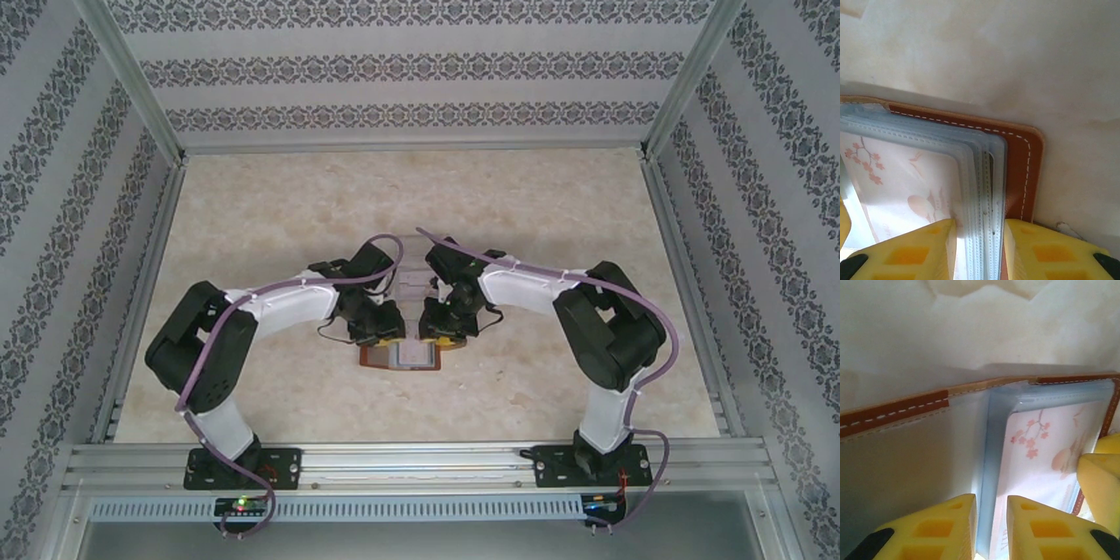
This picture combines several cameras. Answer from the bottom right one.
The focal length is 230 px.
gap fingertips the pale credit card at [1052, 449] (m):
0.038
